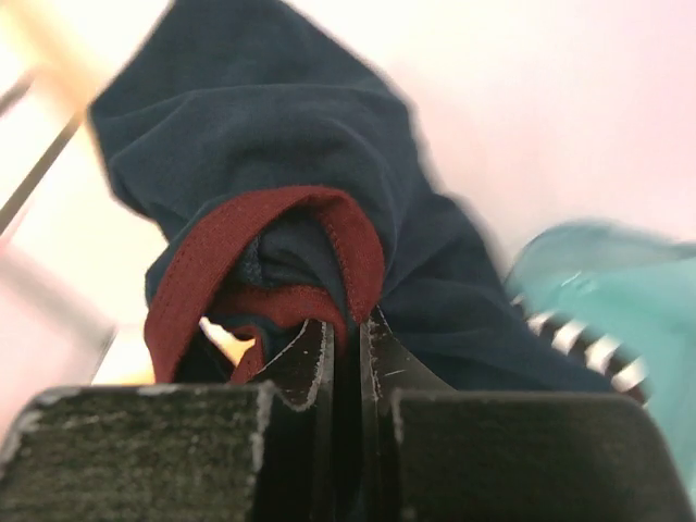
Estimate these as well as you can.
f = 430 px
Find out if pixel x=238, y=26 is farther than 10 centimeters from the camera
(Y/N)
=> Y.
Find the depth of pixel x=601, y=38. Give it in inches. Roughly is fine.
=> 17 inches, roughly.
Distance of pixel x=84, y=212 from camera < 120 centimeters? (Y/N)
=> Y.
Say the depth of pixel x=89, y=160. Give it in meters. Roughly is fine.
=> 0.56 meters from the camera.
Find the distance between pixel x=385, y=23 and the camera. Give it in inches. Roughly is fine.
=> Pixel x=385, y=23 sits about 17 inches away.
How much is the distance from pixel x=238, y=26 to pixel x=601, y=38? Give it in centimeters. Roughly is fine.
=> Best guess: 41 centimeters.
